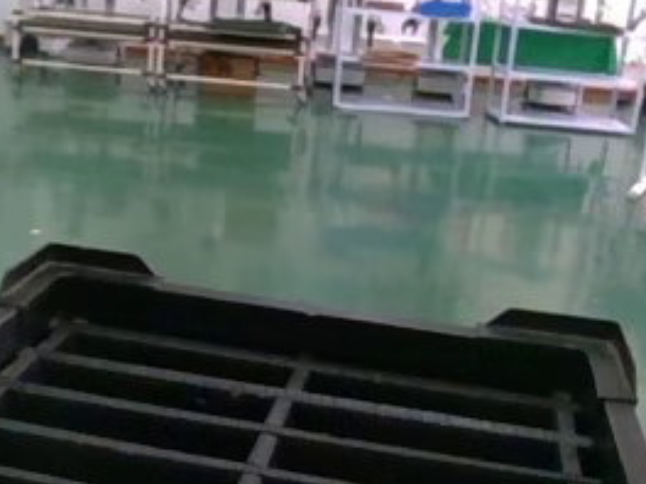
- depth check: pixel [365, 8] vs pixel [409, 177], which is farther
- Pixel [365, 8]
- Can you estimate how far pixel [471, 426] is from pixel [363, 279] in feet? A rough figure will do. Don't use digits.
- Nine feet
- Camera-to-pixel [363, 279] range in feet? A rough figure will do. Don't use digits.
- Eleven feet
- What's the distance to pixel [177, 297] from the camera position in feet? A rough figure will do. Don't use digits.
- Two feet
